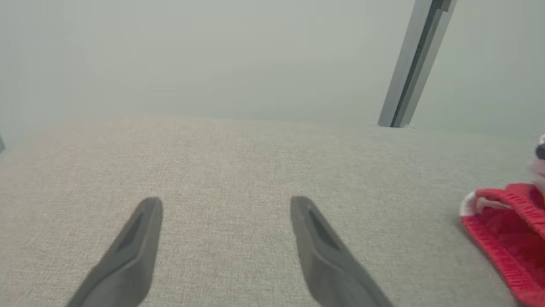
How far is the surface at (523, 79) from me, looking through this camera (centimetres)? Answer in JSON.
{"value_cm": 69.3}
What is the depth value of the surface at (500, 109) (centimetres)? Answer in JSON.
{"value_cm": 72.8}
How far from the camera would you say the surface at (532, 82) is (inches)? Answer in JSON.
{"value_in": 27.4}
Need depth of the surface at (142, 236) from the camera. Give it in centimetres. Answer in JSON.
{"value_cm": 8.0}
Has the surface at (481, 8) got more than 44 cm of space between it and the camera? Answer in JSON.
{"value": true}
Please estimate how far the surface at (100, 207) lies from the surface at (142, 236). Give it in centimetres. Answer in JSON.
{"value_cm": 19.0}
